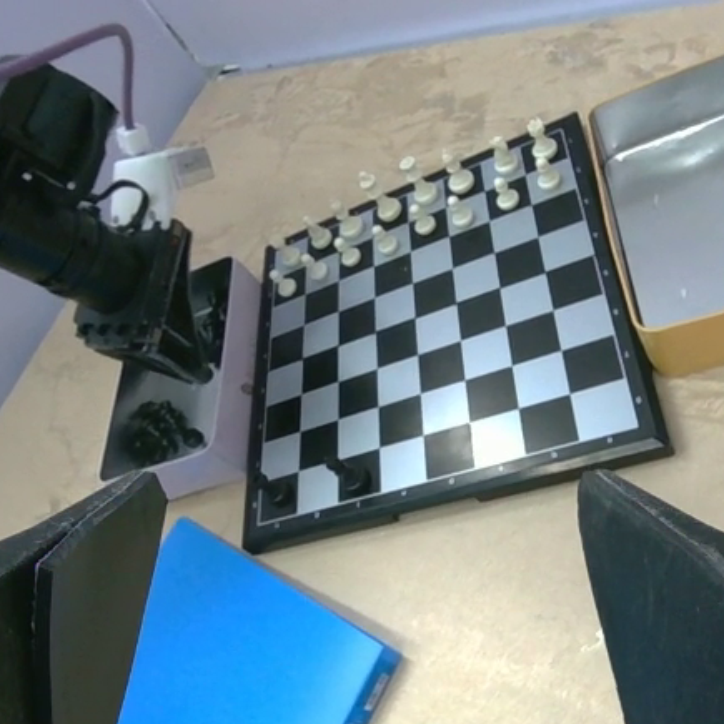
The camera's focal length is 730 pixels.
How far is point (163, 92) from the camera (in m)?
0.888
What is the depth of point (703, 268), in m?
0.432
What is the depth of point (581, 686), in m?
0.361
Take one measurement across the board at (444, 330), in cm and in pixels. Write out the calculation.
Real span ~ 27.4 cm
Edges: (255, 381), (620, 284)
Apparent span = sqrt((620 - 255)**2 + (381 - 284)**2) = 378 px
